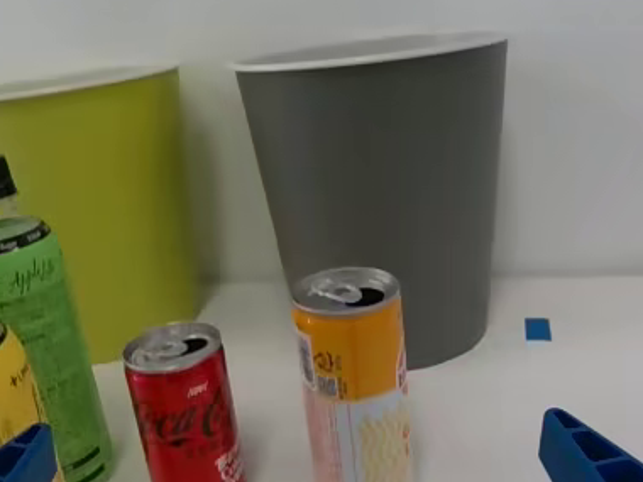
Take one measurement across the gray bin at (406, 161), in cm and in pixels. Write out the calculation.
True size: about 16.2 cm
Opposite edges: (272, 217), (494, 193)
Size in the image = sqrt((494 - 272)^2 + (217 - 193)^2) = 223 px
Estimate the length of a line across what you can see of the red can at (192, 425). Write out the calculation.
True size: about 4.8 cm
Opposite edges: (141, 436), (234, 417)
Size in the image = sqrt((234 - 141)^2 + (436 - 417)^2) = 95 px
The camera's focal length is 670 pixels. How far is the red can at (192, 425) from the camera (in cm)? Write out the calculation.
Depth = focal length * true size / size in the image = 670 * 4.8 / 95 = 33.9 cm
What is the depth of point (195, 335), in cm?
34.8
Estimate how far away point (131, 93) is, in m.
0.50
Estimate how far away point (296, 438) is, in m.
0.43
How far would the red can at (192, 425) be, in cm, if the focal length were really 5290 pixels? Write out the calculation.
Depth = focal length * true size / size in the image = 5290 * 4.8 / 95 = 267.3 cm
